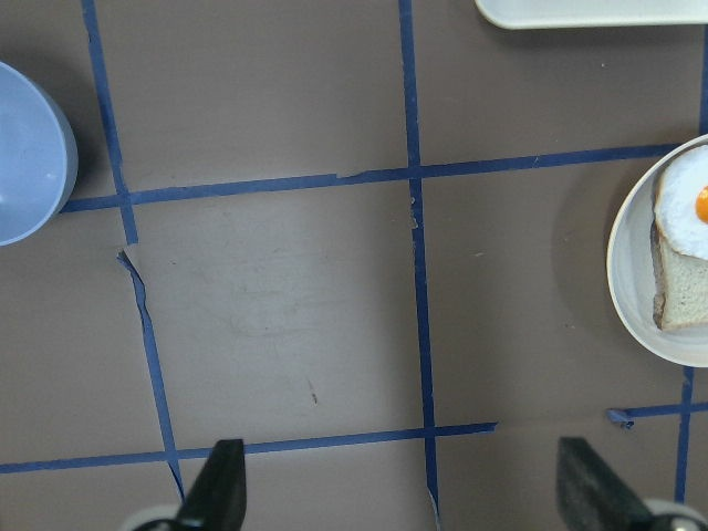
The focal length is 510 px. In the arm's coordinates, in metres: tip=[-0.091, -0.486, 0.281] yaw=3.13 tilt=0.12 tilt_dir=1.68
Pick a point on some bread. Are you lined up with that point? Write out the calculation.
Bread: at (679, 273)
Going straight down, the gripper lands at: (366, 262)
Offset right in the image ~ 0.260 m
Offset up in the image ~ -0.009 m
Image right, in the arm's axes = (cos(yaw), sin(yaw)) = (cos(3.13), sin(3.13)) = (-1.000, 0.012)
Image up, in the arm's axes = (-sin(yaw), cos(yaw)) = (-0.012, -1.000)
Move = offset right * image right + offset up * image up = 0.260 * (-1.000, 0.012) + (-0.009) * (-0.012, -1.000) = (-0.260, 0.012) m
Goal = tip + move = (-0.091, -0.486) + (-0.260, 0.012) = (-0.351, -0.474) m
Distance to move = sqrt((-0.260)**2 + 0.012**2) = 0.260 m
Lined up (within 0.02 m)? 0.260 >= 0.02, so no
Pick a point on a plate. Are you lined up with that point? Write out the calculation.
Plate: at (631, 266)
Going straight down, the gripper lands at: (366, 262)
Offset right in the image ~ 0.222 m
Offset up in the image ~ -0.003 m
Image right, in the arm's axes = (cos(yaw), sin(yaw)) = (cos(3.13), sin(3.13)) = (-1.000, 0.012)
Image up, in the arm's axes = (-sin(yaw), cos(yaw)) = (-0.012, -1.000)
Move = offset right * image right + offset up * image up = 0.222 * (-1.000, 0.012) + (-0.003) * (-0.012, -1.000) = (-0.222, 0.006) m
Goal = tip + move = (-0.091, -0.486) + (-0.222, 0.006) = (-0.313, -0.480) m
Distance to move = sqrt((-0.222)**2 + 0.006**2) = 0.222 m
Lined up (within 0.02 m)? 0.222 >= 0.02, so no
